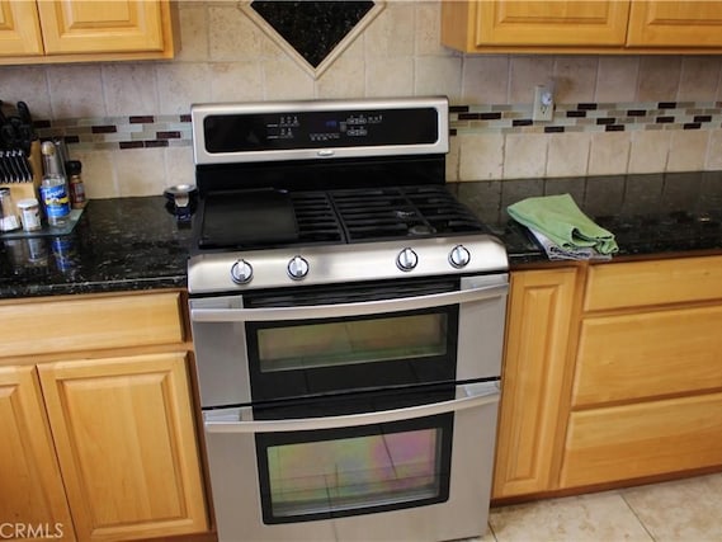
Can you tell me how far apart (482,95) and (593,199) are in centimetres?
45

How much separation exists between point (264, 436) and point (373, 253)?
507 millimetres

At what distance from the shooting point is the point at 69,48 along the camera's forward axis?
1553 mm

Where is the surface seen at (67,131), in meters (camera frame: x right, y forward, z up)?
(-0.82, 1.90, 0.39)

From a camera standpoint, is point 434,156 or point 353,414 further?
point 434,156

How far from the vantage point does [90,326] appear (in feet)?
4.93

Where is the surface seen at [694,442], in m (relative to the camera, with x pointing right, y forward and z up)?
(0.97, 1.94, -0.50)

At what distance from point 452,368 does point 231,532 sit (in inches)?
27.3

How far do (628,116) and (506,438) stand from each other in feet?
3.60

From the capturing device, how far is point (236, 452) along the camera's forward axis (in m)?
1.60

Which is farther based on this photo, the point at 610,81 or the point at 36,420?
the point at 610,81

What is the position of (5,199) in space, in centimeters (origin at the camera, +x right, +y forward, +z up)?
(-89, 171, 18)

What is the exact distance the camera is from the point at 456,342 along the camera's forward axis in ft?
5.22

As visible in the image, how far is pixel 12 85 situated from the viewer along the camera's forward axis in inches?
72.4

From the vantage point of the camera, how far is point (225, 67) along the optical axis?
6.21ft

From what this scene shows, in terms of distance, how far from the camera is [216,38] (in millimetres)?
1863

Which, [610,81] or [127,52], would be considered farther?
[610,81]

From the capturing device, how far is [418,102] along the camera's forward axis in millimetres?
1902

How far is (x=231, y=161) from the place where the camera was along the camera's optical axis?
6.11 feet

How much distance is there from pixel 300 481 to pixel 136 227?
0.77 m

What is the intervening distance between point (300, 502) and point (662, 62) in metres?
1.69
